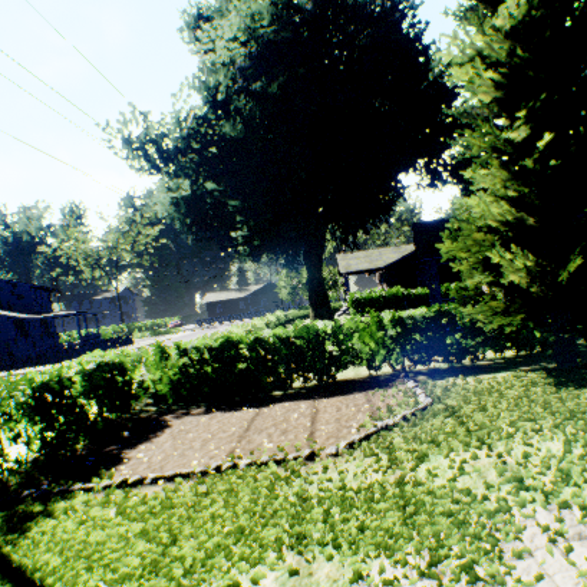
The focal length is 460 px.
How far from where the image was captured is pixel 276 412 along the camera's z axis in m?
10.8

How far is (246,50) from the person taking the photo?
22319mm

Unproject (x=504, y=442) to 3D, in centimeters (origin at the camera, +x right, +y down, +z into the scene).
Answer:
(315, 223, 641)

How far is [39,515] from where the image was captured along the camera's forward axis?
6.80 meters

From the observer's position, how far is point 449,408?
8598 millimetres

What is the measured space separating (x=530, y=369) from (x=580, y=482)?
6.50 meters

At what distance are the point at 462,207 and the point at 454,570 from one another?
32.4 feet

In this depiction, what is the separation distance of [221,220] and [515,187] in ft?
75.8

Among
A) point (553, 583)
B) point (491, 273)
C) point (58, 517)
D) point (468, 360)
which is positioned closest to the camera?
point (553, 583)

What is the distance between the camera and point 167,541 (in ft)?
17.0

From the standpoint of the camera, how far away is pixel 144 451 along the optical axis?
9.38 m

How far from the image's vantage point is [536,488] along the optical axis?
4.91m

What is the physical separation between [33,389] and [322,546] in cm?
682

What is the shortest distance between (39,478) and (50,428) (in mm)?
973

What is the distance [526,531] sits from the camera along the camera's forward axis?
13.7ft

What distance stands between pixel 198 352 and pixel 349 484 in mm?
8700

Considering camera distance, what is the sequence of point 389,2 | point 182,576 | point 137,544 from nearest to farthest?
point 182,576 < point 137,544 < point 389,2

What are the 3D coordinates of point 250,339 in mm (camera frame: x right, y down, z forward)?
(-1131, 1320, 12961)

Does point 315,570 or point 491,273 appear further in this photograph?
point 491,273

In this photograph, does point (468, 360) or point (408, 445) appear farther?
point (468, 360)

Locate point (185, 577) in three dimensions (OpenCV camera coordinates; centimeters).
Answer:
(-105, 283, 455)

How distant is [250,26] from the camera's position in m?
22.1

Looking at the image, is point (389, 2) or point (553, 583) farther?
point (389, 2)
